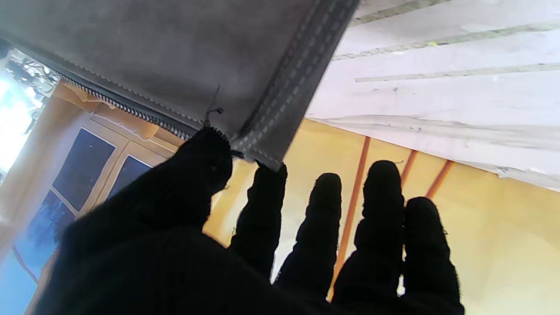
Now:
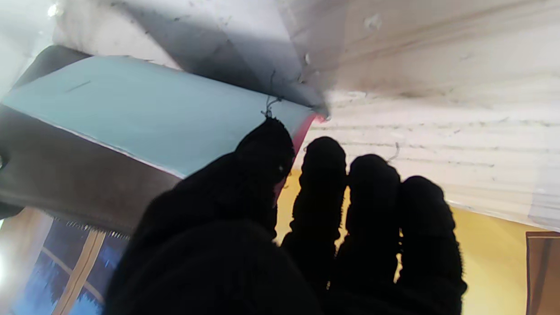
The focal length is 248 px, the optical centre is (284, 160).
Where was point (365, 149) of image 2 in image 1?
[483, 43]
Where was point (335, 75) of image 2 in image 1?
out of view
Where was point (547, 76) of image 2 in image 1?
out of view
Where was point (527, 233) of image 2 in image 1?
out of view
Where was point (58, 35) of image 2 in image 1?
out of view
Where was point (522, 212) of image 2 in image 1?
out of view
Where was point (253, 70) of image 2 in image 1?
out of view
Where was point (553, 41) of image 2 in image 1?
out of view
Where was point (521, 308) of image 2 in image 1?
out of view
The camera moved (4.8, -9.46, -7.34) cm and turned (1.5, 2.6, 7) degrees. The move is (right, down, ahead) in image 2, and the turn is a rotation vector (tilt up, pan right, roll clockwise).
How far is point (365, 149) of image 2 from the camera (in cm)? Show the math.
Same point in image 1: (483, 43)
Lens distortion: small
Without the rotation = (483, 43) rotated by (-1.5, -2.6, -7) degrees = (448, 33)
Parallax in y = 33 - 149 = -116 px
Pixels from centre = 33 - 160 = -127 px
Depth = (focal length × move down - pixels from centre × move ahead) / parallax = (248 × (-9.46) - (-127) × (-7.34)) / (-116) = (-2346.08 - 932.18) / (-116) = -3278.26 / (-116) = 28.3 cm
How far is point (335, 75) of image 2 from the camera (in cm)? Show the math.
Same point in image 1: out of view, so can't triangulate
Estimated depth ≈ 15.6 cm
